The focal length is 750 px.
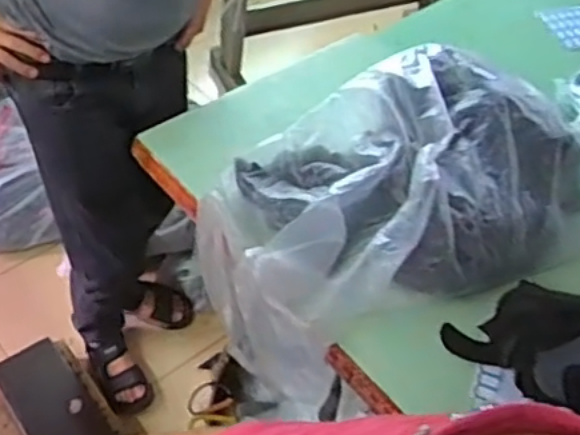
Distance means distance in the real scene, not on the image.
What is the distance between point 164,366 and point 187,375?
5.9cm

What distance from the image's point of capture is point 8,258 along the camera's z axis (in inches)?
72.44

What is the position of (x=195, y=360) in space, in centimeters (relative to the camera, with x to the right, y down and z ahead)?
(-23.3, 34.8, 179.7)

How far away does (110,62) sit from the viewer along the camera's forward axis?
111.7cm

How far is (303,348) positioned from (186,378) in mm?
912

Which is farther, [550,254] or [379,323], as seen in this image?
[550,254]

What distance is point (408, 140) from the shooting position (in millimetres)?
1078

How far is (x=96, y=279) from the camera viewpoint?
53.86 inches

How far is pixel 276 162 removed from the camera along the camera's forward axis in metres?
1.099

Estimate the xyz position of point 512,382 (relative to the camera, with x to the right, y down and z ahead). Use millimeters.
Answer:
(272, 205, 976)

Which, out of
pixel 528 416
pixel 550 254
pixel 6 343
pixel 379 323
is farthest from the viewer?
pixel 6 343

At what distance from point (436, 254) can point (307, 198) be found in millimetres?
184

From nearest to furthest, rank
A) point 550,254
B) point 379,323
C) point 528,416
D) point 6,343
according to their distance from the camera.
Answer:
point 528,416, point 379,323, point 550,254, point 6,343

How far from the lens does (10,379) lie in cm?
152.5

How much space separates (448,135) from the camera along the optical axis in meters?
1.050

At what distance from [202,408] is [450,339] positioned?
0.406 m

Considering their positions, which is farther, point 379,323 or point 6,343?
point 6,343

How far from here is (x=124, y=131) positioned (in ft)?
3.972

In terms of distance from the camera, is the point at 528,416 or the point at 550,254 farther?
the point at 550,254

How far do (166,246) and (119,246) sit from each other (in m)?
0.413

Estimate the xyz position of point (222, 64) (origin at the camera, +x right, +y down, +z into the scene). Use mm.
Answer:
(-230, -503, 2463)

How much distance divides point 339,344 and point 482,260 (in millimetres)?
216

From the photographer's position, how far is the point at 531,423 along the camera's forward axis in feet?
0.765
